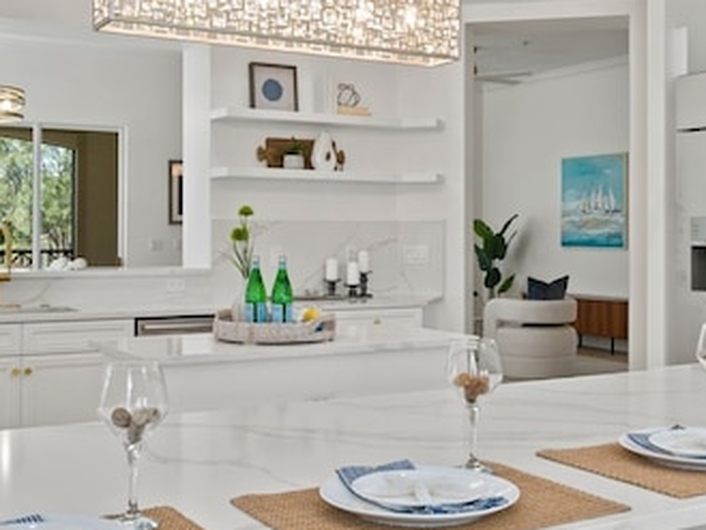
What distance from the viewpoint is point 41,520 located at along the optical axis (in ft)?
3.98

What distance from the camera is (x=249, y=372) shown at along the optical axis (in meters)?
3.11

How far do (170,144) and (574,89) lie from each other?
3984mm

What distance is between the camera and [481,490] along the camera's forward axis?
1.36 m

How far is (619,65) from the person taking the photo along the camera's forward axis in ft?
29.8

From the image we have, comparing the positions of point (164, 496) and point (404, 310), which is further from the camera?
point (404, 310)

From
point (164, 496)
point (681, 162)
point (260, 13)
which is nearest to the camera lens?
point (164, 496)

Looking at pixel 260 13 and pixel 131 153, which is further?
pixel 131 153

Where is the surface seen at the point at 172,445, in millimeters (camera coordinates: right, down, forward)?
(-314, 313, 1733)

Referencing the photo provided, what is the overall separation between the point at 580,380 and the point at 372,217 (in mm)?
3268

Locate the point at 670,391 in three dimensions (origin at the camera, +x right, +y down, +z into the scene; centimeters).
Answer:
(74, 29, 229)

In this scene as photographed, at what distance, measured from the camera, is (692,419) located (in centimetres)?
195

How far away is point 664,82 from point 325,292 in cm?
209

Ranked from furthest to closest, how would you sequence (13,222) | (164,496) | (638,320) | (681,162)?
(13,222), (638,320), (681,162), (164,496)

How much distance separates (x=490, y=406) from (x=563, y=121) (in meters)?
8.15

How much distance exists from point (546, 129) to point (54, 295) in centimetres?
642

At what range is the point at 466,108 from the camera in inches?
219

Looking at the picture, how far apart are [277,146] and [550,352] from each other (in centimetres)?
316

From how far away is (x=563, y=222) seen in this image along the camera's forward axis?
988cm

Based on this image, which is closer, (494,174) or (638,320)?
(638,320)

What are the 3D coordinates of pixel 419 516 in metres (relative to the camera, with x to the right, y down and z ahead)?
(0.08, 0.31, 1.25)

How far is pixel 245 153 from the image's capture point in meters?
5.31

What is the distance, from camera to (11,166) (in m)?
8.51
